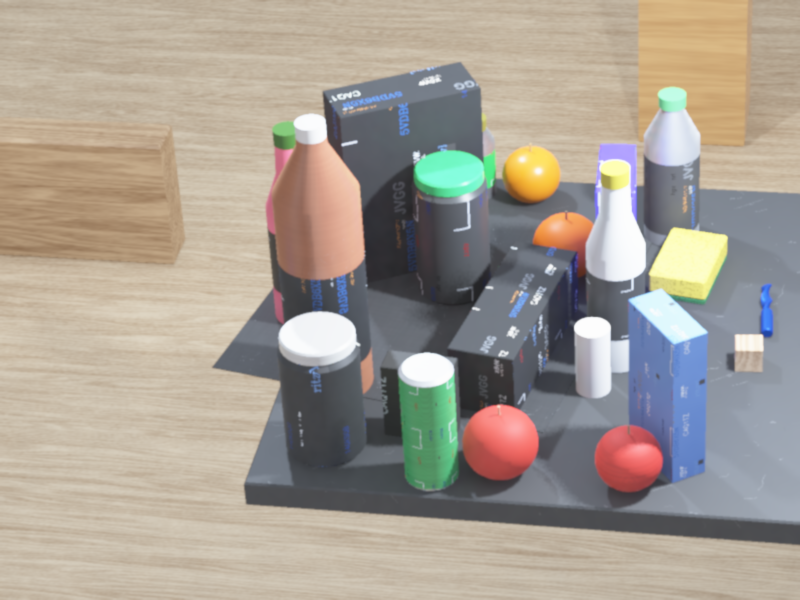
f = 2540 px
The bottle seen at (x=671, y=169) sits 278 cm from the camera.
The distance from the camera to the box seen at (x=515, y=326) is 260 cm.
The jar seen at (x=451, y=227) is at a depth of 270 cm.
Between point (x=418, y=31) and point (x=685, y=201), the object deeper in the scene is point (x=418, y=31).
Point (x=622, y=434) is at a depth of 246 cm.
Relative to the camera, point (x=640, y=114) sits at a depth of 437 cm.
